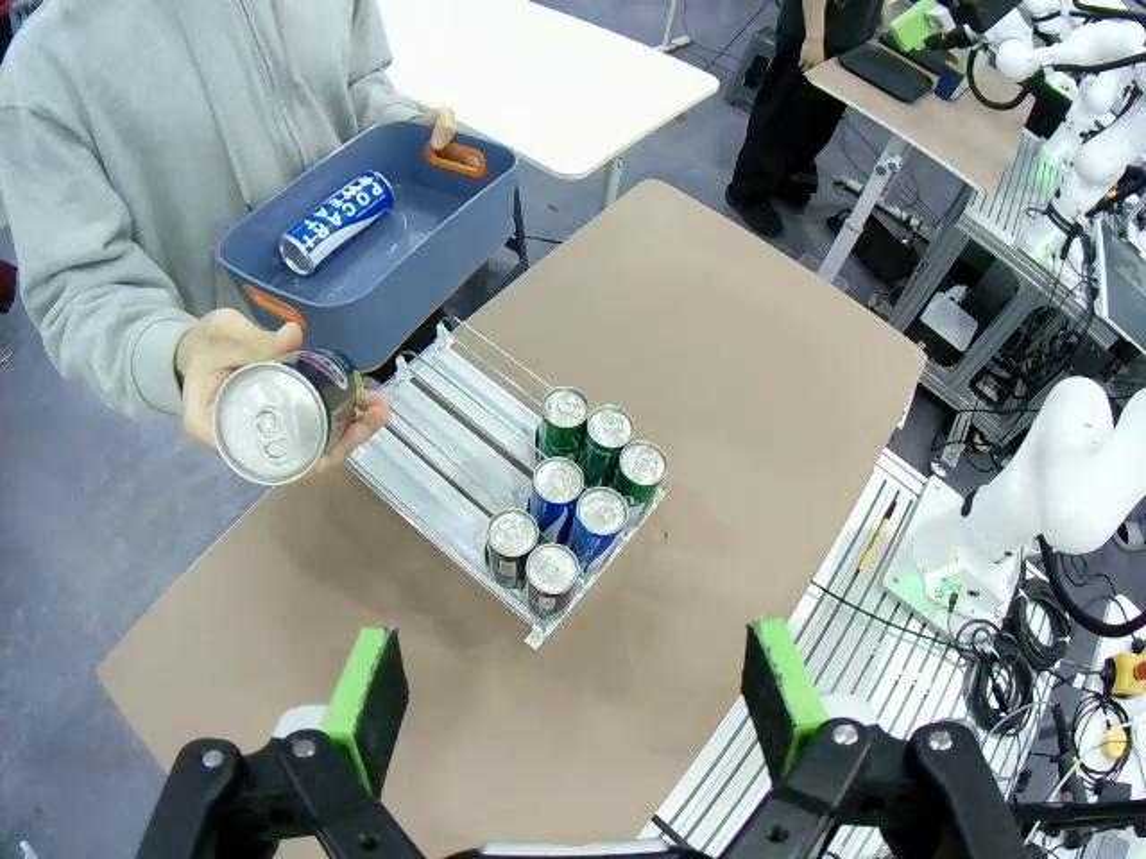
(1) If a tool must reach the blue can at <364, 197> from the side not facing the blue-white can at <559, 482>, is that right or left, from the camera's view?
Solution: Left.
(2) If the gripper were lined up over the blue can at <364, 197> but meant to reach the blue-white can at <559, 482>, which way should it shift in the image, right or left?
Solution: Right.
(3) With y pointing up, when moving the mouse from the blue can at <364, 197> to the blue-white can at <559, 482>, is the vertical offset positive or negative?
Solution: Negative.
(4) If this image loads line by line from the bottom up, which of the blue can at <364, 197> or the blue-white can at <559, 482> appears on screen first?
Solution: The blue-white can.
